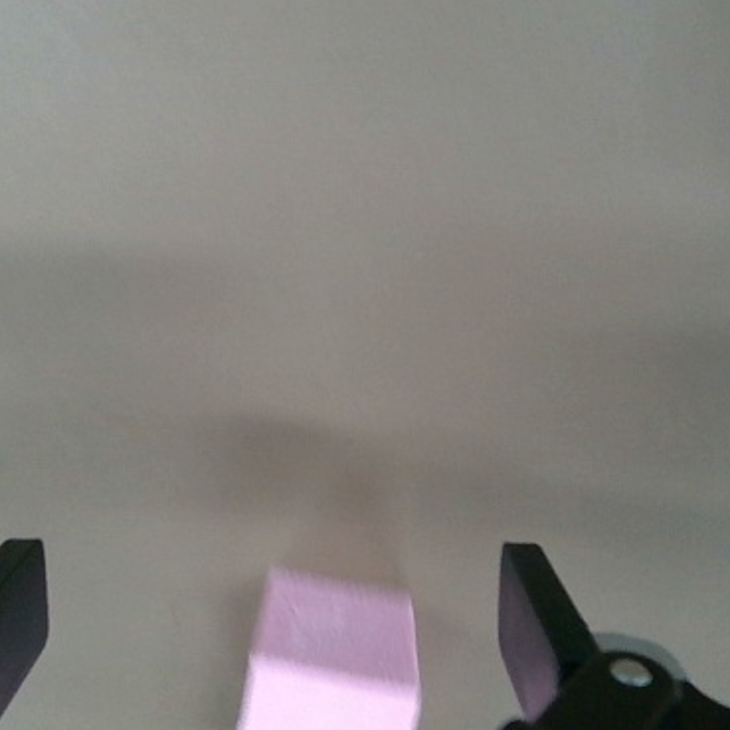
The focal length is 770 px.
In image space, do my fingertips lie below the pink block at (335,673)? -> No
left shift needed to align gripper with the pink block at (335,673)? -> No
